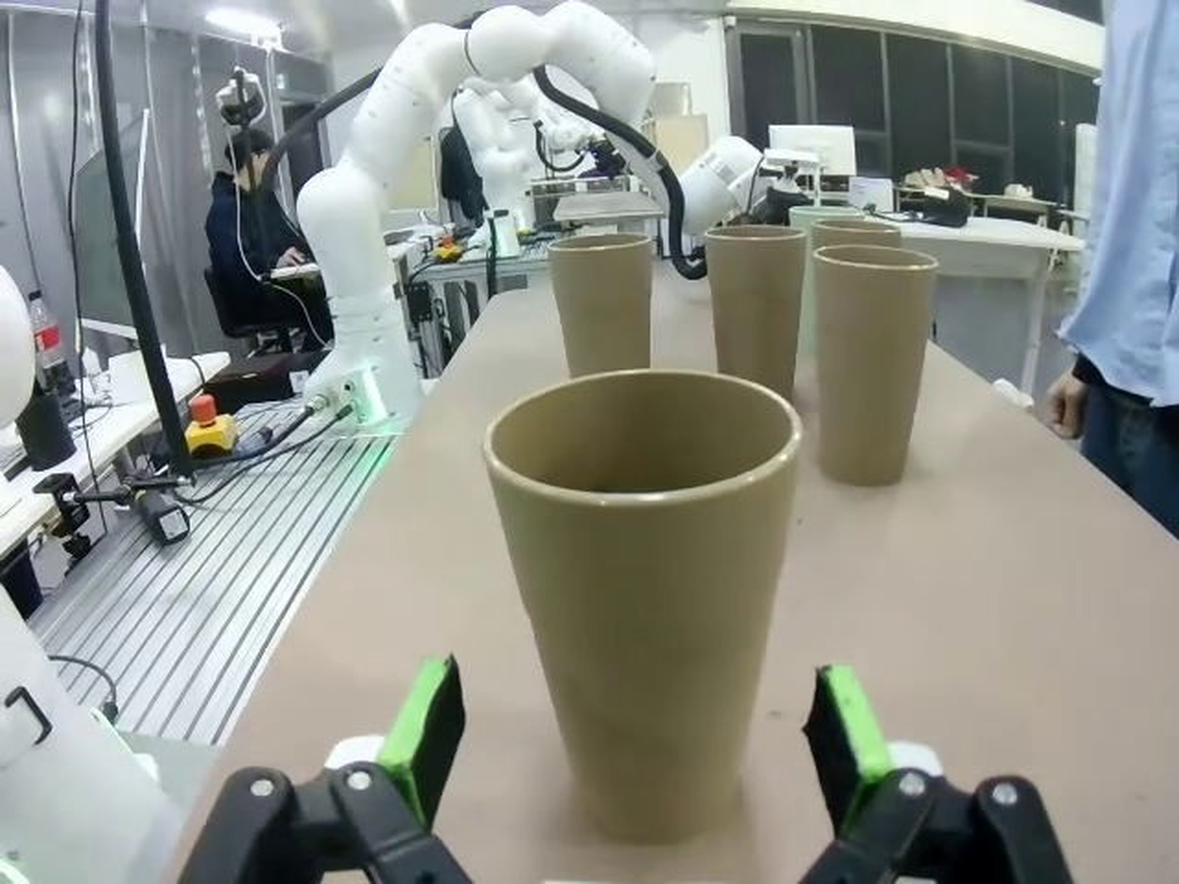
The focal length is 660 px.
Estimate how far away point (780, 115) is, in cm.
530.0
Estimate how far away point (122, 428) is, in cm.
83.0
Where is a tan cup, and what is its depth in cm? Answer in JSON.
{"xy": [603, 452], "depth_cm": 22.7}
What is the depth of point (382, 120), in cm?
80.6
